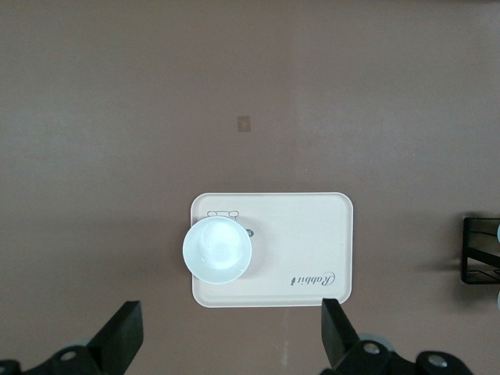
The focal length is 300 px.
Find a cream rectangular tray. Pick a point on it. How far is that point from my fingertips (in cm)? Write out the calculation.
Where the fingertips would meet: at (233, 305), depth ≈ 16.4 cm
Cream rectangular tray: at (301, 230), depth ≈ 58.0 cm
Forward = object depth - fingertip depth = 58.0 - 16.4 = 41.6 cm
Right of the fingertips ≈ 10.4 cm
Down from the fingertips ≈ 1.4 cm
Distance = √(forward² + right² + down²) = √(41.6² + 10.4² + 1.4²) = 42.9 cm
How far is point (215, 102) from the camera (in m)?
0.562
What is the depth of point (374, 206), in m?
0.582
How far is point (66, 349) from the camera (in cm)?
10.5
